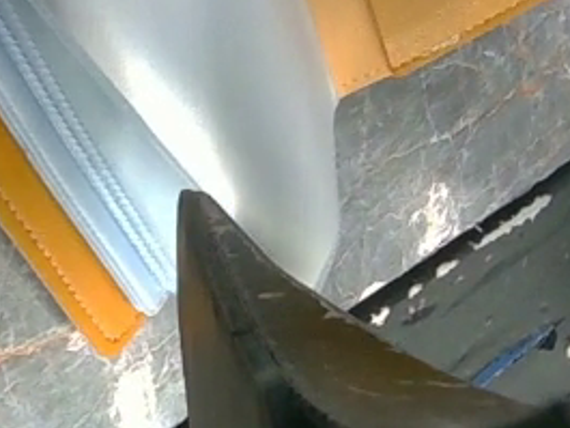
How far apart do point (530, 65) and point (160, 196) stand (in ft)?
0.547

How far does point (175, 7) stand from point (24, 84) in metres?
0.033

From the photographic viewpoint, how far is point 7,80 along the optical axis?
0.151 m

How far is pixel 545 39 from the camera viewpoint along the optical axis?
31.2 cm

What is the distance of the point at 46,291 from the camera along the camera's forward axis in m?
0.192

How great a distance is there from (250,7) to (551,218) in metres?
0.209

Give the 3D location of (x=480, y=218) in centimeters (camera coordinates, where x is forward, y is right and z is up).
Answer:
(32.4, 6.1, 0.0)

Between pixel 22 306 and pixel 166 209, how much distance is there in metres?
0.036

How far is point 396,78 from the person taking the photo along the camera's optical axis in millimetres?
259

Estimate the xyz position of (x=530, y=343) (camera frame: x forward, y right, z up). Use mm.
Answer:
(383, 89, -47)

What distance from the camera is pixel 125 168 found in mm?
178

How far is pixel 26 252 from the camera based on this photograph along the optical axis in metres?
0.175

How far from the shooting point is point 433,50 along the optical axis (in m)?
0.233

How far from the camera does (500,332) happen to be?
14.40 inches

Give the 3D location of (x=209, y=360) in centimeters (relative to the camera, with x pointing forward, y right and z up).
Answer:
(10.7, -0.9, -1.6)

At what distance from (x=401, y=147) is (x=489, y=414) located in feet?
0.675

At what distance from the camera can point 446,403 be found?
2.90 inches
